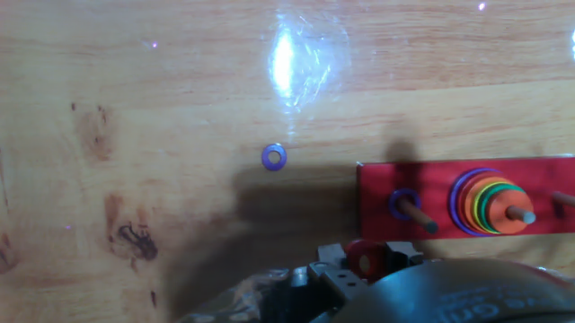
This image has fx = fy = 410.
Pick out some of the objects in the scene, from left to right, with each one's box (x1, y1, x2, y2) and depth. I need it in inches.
purple ring: [261, 144, 287, 171], 12.2 in
red wooden peg board: [357, 157, 575, 241], 12.4 in
purple ring: [388, 188, 421, 221], 12.0 in
purple ring: [449, 168, 500, 237], 11.9 in
orange ring: [456, 171, 500, 231], 11.6 in
orange ring: [464, 177, 509, 234], 11.2 in
green ring: [479, 184, 525, 231], 10.9 in
orange ring: [486, 190, 534, 234], 10.6 in

